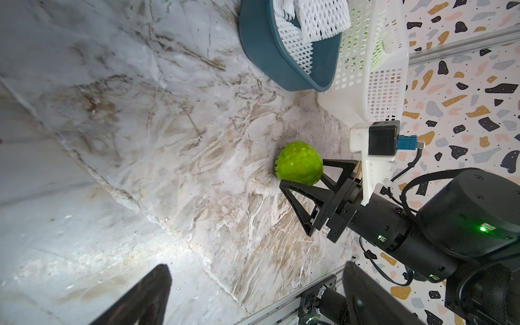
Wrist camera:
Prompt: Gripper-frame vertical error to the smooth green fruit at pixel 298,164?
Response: Go 0.025 m down.

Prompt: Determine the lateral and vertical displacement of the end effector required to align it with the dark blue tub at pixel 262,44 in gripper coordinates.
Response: Shift 0.007 m right and 0.113 m up.

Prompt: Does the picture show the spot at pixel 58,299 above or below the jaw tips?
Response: The spot at pixel 58,299 appears below the jaw tips in the picture.

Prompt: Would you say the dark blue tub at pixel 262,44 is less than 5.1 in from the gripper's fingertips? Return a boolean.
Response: false

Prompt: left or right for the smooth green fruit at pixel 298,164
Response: The smooth green fruit at pixel 298,164? right.

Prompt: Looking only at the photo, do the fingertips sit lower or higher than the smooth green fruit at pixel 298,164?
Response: The fingertips are lower in the photo.

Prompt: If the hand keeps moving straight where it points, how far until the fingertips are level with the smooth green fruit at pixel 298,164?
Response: Approx. 0.175 m.

